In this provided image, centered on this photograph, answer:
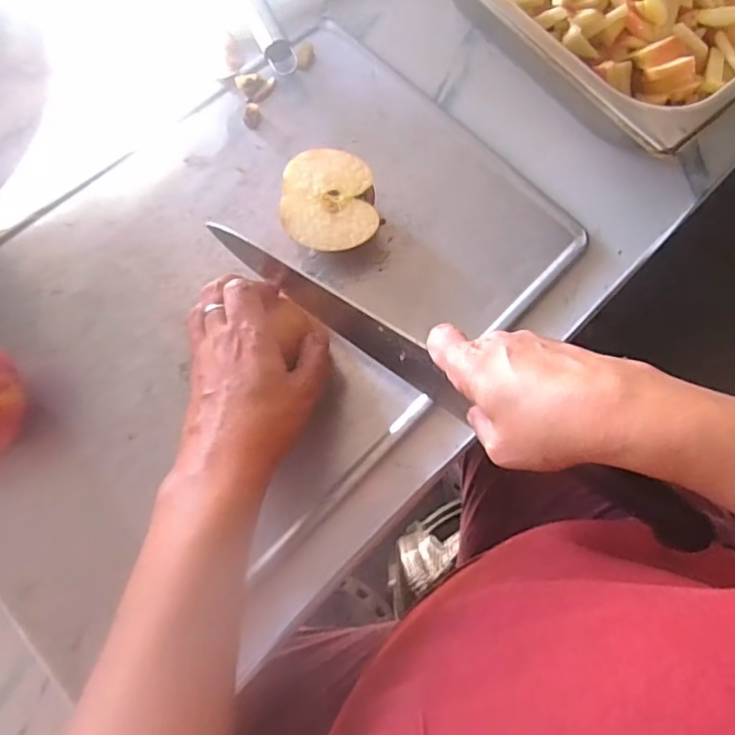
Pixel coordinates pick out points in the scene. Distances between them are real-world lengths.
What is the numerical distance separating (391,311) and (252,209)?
0.473ft

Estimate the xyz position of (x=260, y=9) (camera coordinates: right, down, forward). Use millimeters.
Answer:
(-98, -335, 512)

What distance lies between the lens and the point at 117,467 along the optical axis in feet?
1.462

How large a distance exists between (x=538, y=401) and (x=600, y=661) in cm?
11.1

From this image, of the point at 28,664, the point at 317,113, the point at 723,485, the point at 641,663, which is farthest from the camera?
the point at 317,113

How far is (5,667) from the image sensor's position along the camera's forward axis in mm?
429

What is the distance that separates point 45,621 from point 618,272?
1.476 feet

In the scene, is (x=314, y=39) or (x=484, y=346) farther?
(x=314, y=39)

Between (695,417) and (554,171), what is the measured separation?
282 mm

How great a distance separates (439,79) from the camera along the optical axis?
1.609 ft

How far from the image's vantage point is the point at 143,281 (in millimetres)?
476

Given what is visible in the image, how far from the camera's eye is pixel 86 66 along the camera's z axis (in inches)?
20.61

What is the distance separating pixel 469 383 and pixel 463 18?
389 millimetres

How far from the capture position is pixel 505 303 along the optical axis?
1.412 feet

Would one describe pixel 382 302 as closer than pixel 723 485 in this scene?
No

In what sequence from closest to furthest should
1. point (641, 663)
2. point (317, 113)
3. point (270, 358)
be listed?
point (641, 663)
point (270, 358)
point (317, 113)

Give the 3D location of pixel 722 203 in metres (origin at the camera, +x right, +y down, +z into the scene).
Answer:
(0.909, -0.417, 1.302)

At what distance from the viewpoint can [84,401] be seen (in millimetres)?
461

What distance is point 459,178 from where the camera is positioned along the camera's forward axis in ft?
1.527

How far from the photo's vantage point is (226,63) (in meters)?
0.508

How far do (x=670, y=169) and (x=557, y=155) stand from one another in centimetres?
10.0

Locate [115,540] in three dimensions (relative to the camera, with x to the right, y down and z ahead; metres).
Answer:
(-0.154, 0.103, 0.435)

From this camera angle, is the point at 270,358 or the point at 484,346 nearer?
the point at 484,346
